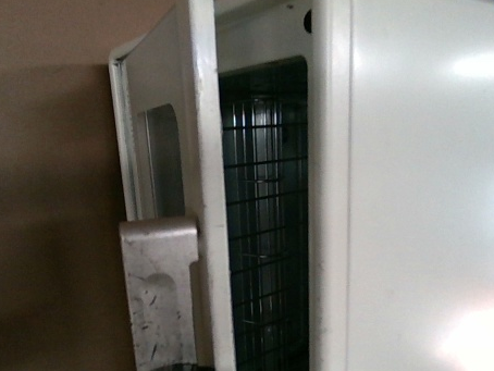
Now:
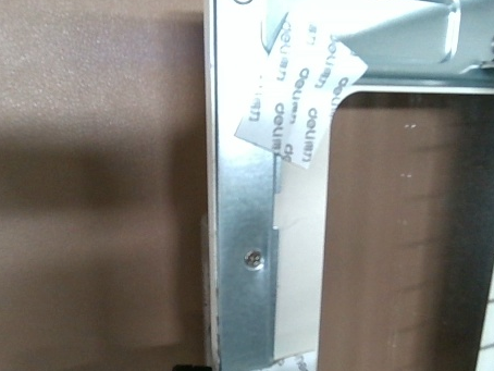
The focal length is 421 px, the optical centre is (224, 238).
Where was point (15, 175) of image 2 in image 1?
out of view
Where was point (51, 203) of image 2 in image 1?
out of view
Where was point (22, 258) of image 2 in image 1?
out of view
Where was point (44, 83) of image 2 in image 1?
out of view
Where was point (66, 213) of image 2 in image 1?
out of view
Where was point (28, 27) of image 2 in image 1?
out of view
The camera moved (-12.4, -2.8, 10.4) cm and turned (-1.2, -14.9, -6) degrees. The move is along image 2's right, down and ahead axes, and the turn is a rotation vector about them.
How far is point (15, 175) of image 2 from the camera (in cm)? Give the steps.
Same point in image 1: out of view, so can't triangulate
Estimated depth ≈ 14.1 cm
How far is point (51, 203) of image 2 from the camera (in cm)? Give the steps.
Same point in image 1: out of view, so can't triangulate
Estimated depth ≈ 14.8 cm
